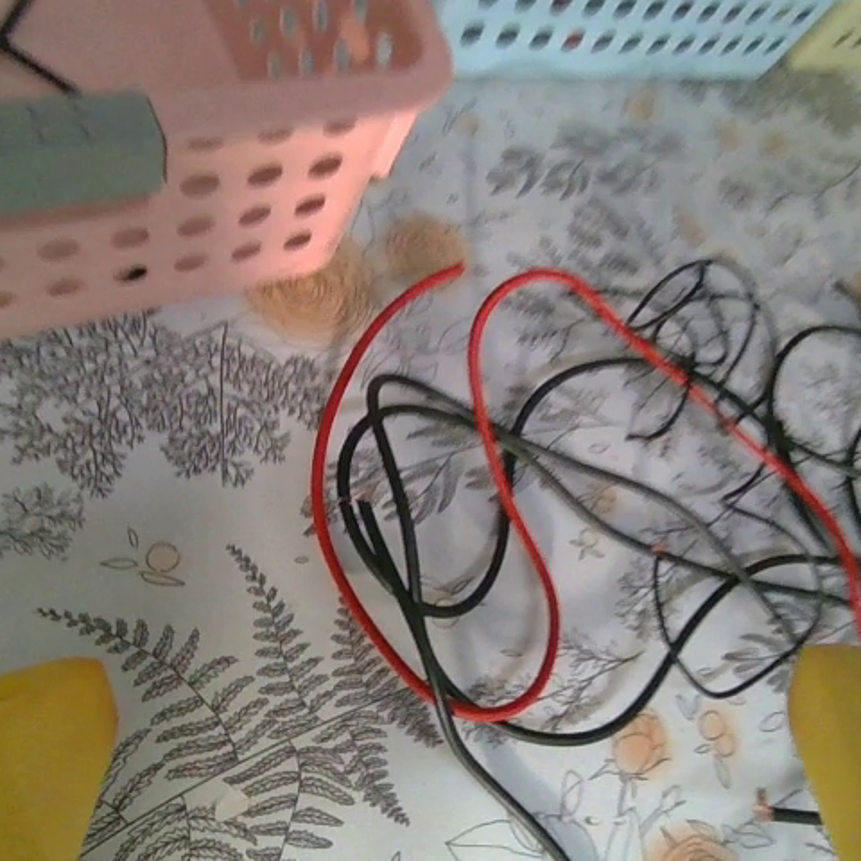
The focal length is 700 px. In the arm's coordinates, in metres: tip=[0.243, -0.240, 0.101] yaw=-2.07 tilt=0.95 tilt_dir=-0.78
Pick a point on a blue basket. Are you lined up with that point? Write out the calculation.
Blue basket: pixel (499, 36)
Going straight down, the gripper lands at: (321, 721)
Offset right in the image ≈ 0.043 m
Offset up in the image ≈ 0.224 m
Image right, in the arm's axes = (cos(yaw), sin(yaw)) = (cos(-2.07), sin(-2.07)) = (-0.479, -0.878)
Image up, in the arm's axes = (-sin(yaw), cos(yaw)) = (0.878, -0.479)
Move = offset right × image right + offset up × image up = 0.043 × (-0.479, -0.878) + 0.224 × (0.878, -0.479) = (0.176, -0.145) m
New position = tip + move = (0.243, -0.240) + (0.176, -0.145) = (0.419, -0.385) m
Distance to move = √(0.176² + (-0.145)²) = 0.228 m
Lined up (within 0.02 m)? 0.228 ≥ 0.02, so no
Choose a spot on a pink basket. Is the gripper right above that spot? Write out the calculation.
Pink basket: pixel (280, 117)
Going straight down, the gripper lands at: (321, 721)
Offset right in the image ≈ -0.031 m
Offset up in the image ≈ 0.095 m
Image right, in the arm's axes = (cos(yaw), sin(yaw)) = (cos(-2.07), sin(-2.07)) = (-0.479, -0.878)
Image up, in the arm's axes = (-sin(yaw), cos(yaw)) = (0.878, -0.479)
Move = offset right × image right + offset up × image up = -0.031 × (-0.479, -0.878) + 0.095 × (0.878, -0.479) = (0.098, -0.018) m
New position = tip + move = (0.243, -0.240) + (0.098, -0.018) = (0.341, -0.258) m
Distance to move = √(0.098² + (-0.018)²) = 0.100 m
Lined up (within 0.02 m)? 0.100 ≥ 0.02, so no
